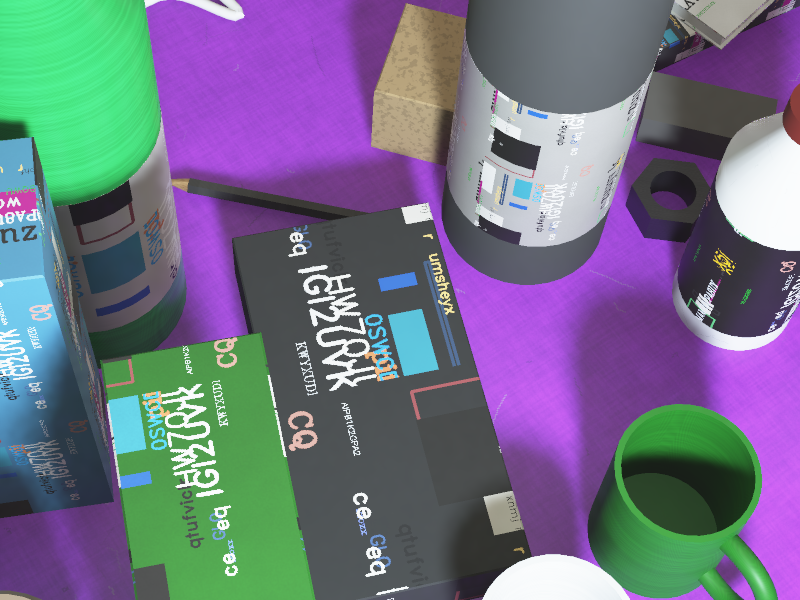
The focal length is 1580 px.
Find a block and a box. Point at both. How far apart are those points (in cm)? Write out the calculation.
Block: pixel (697, 115), depth ~ 85.9 cm
Box: pixel (419, 85), depth ~ 82.2 cm
Difference in the image plane ~ 15.2 cm
Depth difference = 85.9 - 82.2 = 3.7 cm
Distance = sqrt(difference in the image plane**2 + depth difference**2) = sqrt(15.2**2 + 3.7**2) = 15.6 cm
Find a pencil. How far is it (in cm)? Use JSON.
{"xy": [263, 199], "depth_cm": 83.7}
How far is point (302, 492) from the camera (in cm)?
72.8
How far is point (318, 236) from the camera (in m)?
0.79
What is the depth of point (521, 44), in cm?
66.1
